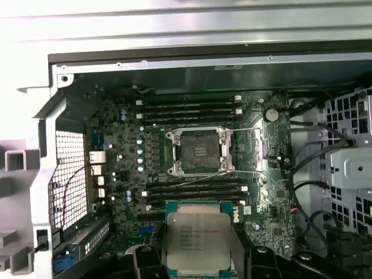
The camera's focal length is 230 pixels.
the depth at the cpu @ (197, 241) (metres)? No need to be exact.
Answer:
0.15
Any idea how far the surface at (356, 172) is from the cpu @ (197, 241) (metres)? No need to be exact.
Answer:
0.24
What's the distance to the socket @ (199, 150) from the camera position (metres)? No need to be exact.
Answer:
0.36
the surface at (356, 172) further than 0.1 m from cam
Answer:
yep
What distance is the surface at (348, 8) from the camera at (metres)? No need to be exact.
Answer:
0.21
